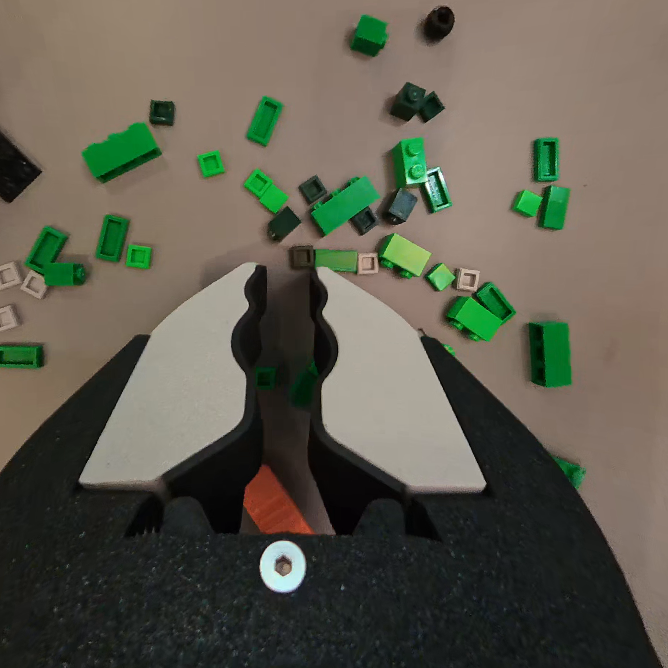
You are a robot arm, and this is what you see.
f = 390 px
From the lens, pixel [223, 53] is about 128 millimeters away.
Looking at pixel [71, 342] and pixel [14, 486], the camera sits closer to pixel [14, 486].
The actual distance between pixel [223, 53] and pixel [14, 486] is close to 145 millimeters.
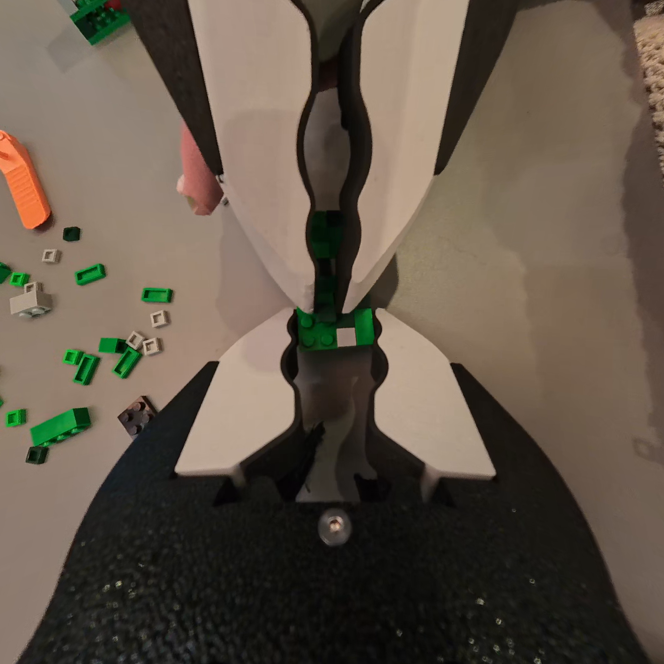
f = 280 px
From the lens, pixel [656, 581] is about 115 millimeters away.
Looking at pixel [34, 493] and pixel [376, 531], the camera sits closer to pixel [376, 531].
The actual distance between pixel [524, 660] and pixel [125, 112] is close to 293 millimeters.
